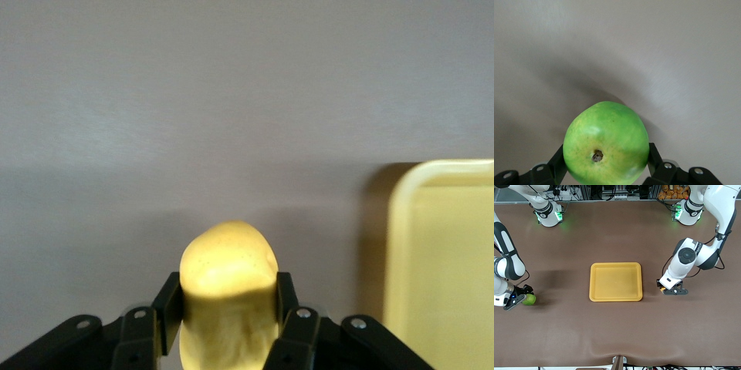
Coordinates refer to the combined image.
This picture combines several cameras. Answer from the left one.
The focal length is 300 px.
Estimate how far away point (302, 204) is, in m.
0.25
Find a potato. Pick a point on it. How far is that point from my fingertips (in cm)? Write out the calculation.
Where the fingertips would meet: pixel (230, 301), depth ≈ 16.4 cm
Potato: pixel (227, 277), depth ≈ 13.3 cm
Ahead = object depth − fingertip depth = 13.3 − 16.4 = -3.1 cm
Right of the fingertips ≈ 0.1 cm
Down from the fingertips ≈ -2.2 cm
Distance = √(ahead² + right² + down²) = √((-3.1)² + 0.1² + (-2.2)²) = 3.8 cm
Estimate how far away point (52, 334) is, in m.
0.10
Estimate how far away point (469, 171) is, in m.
0.23
